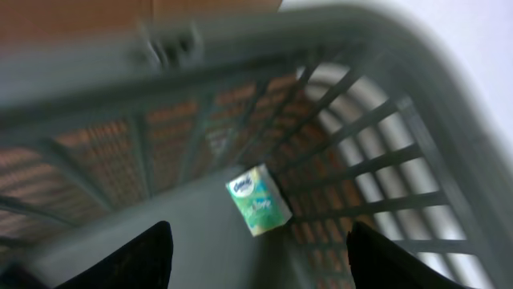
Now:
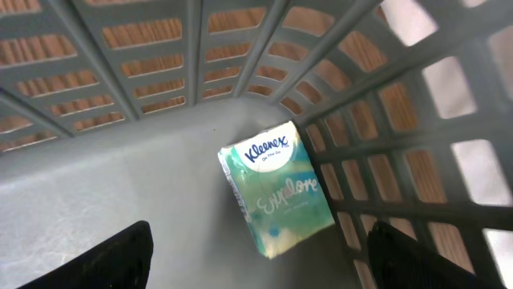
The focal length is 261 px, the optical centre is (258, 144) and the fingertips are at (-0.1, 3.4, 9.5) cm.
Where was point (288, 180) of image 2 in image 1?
[254, 201]
